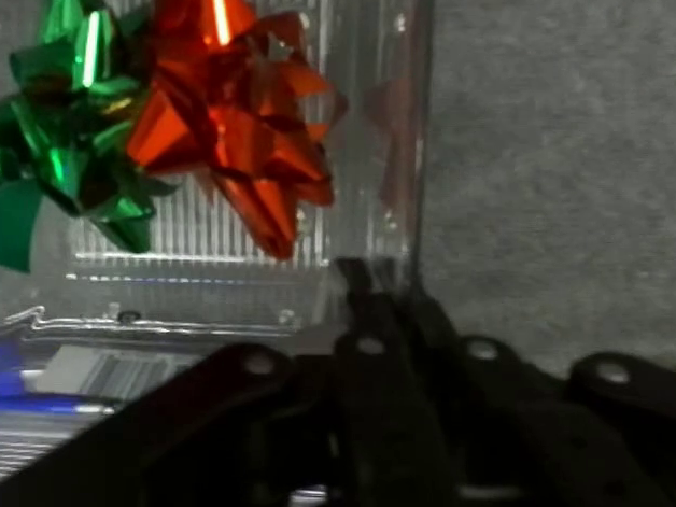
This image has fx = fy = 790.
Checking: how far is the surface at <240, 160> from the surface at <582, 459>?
approx. 8.4 centimeters

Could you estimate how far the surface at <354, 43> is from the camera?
approx. 20.5 centimeters

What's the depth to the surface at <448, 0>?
approx. 26.0 centimeters

